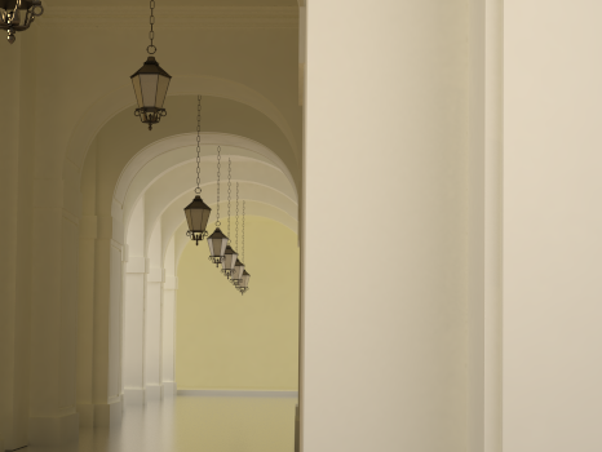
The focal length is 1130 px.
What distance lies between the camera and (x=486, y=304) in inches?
138

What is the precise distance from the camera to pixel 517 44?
356cm

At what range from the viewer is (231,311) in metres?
43.4

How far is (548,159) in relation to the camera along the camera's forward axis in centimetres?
352

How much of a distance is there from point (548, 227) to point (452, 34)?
85cm

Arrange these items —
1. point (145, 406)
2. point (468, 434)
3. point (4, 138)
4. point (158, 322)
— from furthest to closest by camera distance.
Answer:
1. point (158, 322)
2. point (145, 406)
3. point (4, 138)
4. point (468, 434)

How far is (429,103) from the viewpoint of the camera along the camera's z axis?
12.9ft

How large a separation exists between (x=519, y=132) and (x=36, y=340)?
46.5 ft

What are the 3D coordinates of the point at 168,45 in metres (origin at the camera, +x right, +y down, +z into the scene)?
(-2.01, -2.71, 17.28)

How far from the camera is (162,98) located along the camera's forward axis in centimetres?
1354

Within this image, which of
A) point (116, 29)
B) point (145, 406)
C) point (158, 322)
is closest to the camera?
point (116, 29)

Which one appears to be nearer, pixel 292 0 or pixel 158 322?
pixel 292 0

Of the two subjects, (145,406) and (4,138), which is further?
(145,406)

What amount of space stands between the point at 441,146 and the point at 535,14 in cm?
57

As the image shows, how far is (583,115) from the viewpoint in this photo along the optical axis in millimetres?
3535

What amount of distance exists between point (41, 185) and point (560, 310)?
14350 mm

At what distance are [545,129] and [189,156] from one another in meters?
23.7

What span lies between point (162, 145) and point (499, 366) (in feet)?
62.8

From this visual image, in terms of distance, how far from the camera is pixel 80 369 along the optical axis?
21.1 metres

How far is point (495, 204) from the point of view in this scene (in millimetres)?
3539

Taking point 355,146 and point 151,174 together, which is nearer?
point 355,146

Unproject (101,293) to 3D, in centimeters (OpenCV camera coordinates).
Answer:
(-380, 129, 2134)

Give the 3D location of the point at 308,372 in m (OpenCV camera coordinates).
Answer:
(0.02, 0.50, 3.84)
